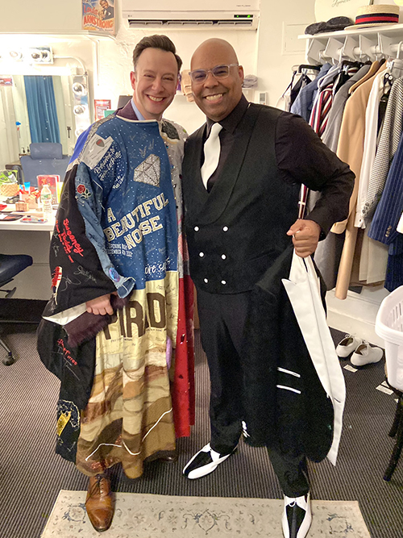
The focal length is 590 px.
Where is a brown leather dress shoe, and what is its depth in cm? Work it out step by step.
Location: (100, 502)
Endpoints: (98, 474), (101, 531)
Apparent span = √((101 − 98)² + (531 − 474)²) = 57 px
True span ≈ 21.1 cm
Distance = focal length × true span ÷ apparent span = 590 × 21.1 ÷ 57 = 218.4 cm
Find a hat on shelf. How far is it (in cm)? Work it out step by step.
Location: (375, 16)
Endpoints: (346, 27), (398, 11)
Apparent span = √((398 − 346)² + (27 − 11)²) = 54 px
True span ≈ 25.8 cm
Distance = focal length × true span ÷ apparent span = 590 × 25.8 ÷ 54 = 281.9 cm
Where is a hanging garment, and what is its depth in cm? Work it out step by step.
Location: (355, 161)
Endpoints: (342, 298), (382, 66)
Apparent span = √((382 − 342)² + (298 − 66)²) = 235 px
True span ≈ 112.2 cm
Distance = focal length × true span ÷ apparent span = 590 × 112.2 ÷ 235 = 281.7 cm
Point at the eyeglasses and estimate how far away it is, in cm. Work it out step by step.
Location: (214, 72)
Endpoints: (190, 77), (237, 64)
Apparent span = √((237 − 190)² + (77 − 64)²) = 49 px
True span ≈ 15.3 cm
Distance = focal length × true span ÷ apparent span = 590 × 15.3 ÷ 49 = 184.2 cm
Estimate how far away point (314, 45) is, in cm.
313.6
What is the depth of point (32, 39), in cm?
339.9
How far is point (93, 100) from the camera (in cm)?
357.8
